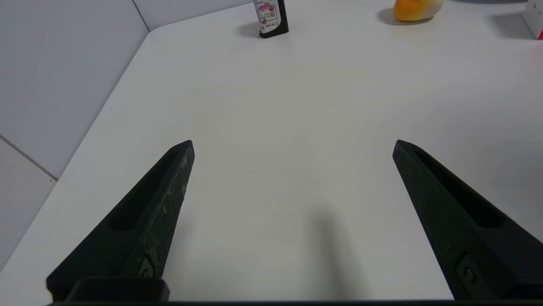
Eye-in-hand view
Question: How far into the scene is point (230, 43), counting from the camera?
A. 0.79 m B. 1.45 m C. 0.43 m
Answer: C

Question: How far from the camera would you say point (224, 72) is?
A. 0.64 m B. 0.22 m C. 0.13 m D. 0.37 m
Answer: D

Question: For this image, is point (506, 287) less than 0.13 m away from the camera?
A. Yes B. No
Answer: A

